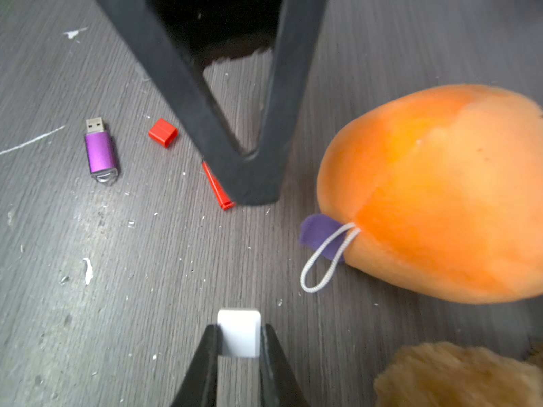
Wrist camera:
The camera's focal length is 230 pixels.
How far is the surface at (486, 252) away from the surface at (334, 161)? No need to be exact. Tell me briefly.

Just about 3 inches.

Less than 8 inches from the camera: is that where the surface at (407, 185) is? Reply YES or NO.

YES

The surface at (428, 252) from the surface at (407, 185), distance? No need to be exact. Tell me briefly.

Just about 1 inch.

